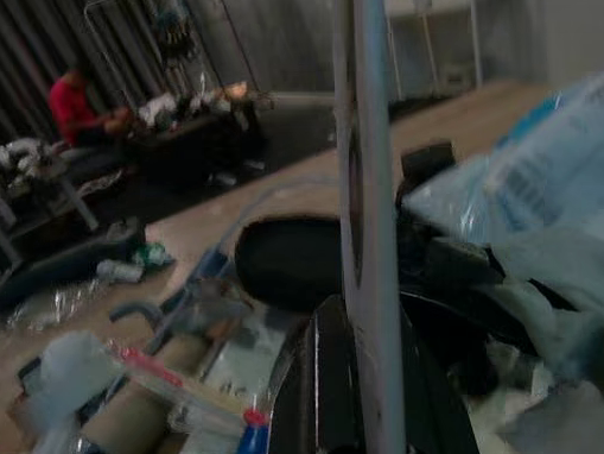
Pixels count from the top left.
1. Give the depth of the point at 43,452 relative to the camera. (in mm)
Roughly 302mm from the viewpoint.
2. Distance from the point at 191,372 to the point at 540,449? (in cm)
About 21.9cm.
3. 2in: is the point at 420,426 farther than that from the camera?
yep
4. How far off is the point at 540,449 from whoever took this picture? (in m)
I'd say 0.181m.
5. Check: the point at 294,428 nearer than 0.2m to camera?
yep
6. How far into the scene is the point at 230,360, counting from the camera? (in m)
Approximately 0.297m.
